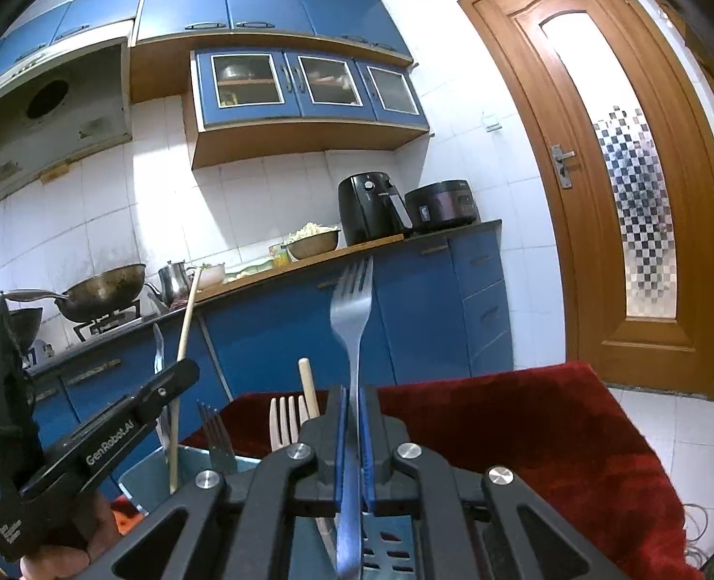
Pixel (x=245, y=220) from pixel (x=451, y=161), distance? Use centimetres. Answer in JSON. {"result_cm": 100.9}
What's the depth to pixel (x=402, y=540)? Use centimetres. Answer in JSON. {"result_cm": 11.2}
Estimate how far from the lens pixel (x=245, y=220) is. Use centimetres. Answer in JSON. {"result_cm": 113.3}
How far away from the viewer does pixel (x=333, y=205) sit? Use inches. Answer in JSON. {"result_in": 53.7}
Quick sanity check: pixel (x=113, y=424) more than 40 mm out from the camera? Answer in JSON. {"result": true}
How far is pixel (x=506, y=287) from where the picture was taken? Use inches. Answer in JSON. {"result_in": 51.3}
